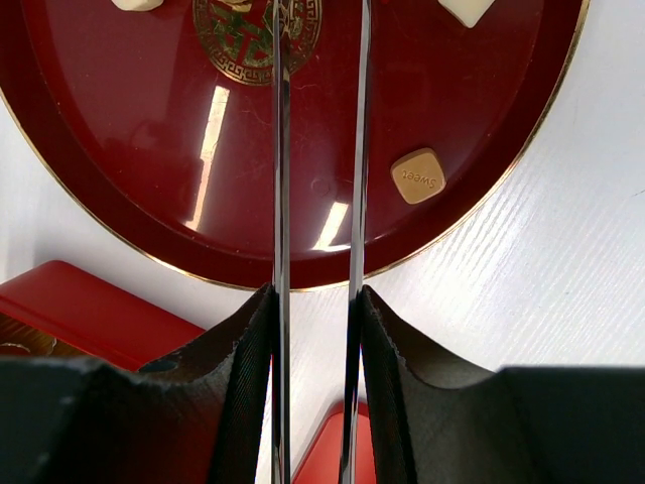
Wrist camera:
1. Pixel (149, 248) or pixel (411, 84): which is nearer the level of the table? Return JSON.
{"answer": "pixel (411, 84)"}
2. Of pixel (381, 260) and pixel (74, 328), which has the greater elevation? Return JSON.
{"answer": "pixel (74, 328)"}
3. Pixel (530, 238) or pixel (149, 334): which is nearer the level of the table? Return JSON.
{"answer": "pixel (530, 238)"}
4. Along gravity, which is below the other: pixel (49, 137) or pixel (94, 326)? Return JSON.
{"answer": "pixel (49, 137)"}
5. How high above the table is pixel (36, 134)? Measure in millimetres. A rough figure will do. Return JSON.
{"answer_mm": 22}
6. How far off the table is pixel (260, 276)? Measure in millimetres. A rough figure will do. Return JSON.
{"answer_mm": 17}
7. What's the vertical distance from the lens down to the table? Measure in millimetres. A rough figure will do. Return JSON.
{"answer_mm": 225}
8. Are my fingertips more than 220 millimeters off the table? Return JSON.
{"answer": false}
